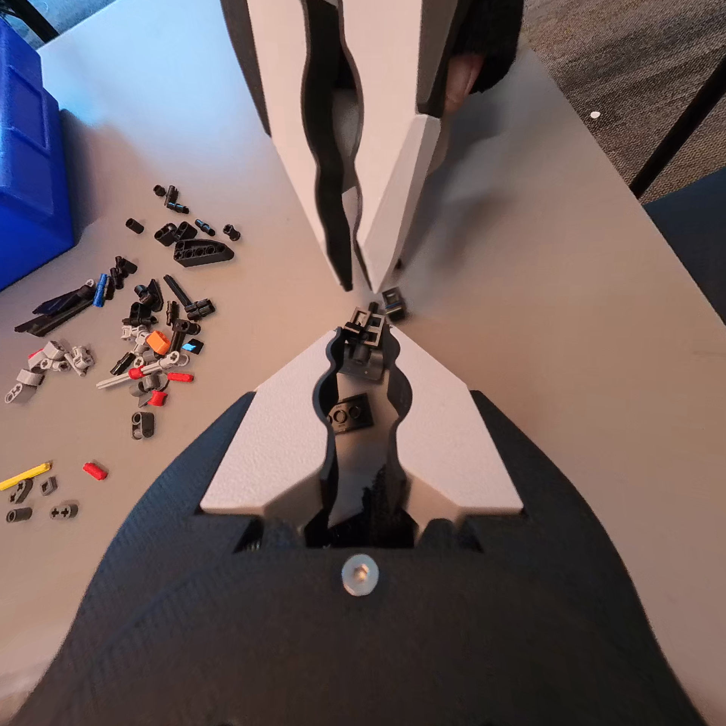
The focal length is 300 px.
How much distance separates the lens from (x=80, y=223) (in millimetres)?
243

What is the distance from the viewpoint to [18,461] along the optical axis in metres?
0.196

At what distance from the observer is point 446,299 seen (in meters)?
0.155

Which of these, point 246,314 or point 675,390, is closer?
point 675,390

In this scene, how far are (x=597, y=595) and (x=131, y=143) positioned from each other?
0.378 meters

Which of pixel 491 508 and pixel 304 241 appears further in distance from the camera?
pixel 304 241

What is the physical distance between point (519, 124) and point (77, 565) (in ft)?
1.131

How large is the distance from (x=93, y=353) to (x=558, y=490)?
10.41 inches

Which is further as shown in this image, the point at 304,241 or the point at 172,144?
the point at 172,144

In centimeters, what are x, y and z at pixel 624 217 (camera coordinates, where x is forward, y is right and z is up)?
(14.3, 12.3, 6.9)

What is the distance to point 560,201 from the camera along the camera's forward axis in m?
0.153

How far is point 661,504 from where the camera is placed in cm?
11.4

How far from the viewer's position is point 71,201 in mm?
253

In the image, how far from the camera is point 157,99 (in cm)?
25.9

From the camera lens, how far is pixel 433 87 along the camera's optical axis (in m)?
0.085

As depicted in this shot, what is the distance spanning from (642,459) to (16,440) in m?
0.348

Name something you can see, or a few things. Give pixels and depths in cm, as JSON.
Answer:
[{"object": "small black lego assembly", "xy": [363, 338], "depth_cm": 14.6}, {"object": "black plate", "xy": [349, 412], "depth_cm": 15.0}, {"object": "blue bin", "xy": [27, 157], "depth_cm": 20.9}, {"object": "beige table", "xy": [511, 353], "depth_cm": 14.1}, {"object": "black curved beam", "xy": [202, 251], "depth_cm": 19.3}, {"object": "yellow axle", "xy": [25, 475], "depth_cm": 18.6}]

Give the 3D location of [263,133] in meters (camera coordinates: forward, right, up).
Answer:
(0.217, -0.071, 0.163)
